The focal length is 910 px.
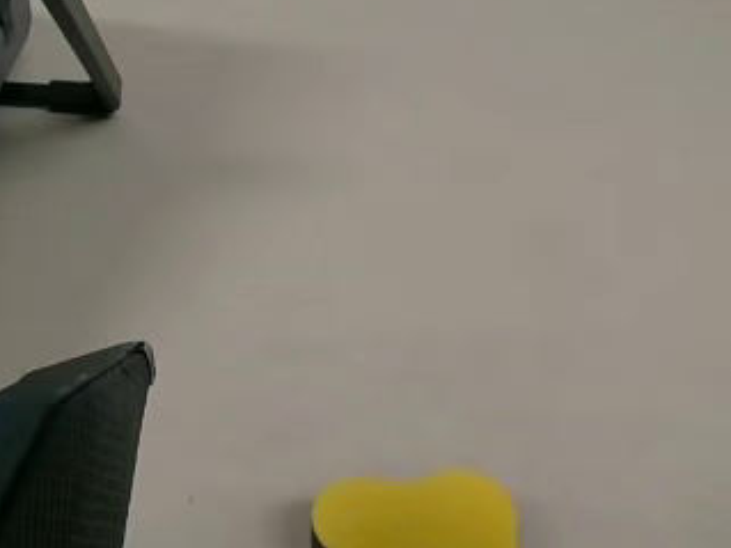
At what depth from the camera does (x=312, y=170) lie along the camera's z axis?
0.284 metres

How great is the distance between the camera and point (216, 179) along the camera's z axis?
273mm

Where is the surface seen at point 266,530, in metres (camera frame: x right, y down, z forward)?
(-0.020, 0.052, 0.181)

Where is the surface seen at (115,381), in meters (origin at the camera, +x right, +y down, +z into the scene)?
(-0.025, 0.011, 0.091)

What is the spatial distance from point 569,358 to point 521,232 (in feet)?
0.181

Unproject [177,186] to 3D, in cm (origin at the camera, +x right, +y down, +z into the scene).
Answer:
(-5.5, -2.6, 26.6)

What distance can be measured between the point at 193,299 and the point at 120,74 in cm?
9.1

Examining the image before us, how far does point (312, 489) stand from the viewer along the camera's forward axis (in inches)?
7.51

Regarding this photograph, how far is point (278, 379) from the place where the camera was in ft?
0.702

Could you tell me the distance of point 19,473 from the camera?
67mm

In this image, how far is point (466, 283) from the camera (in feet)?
0.828

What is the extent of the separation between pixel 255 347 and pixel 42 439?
15.0cm

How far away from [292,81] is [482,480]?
0.191m

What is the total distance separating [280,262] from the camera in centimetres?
24.7

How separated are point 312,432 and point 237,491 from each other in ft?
0.078

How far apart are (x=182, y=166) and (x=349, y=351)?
89 mm

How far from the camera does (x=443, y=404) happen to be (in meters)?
0.214

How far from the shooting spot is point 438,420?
0.209 m
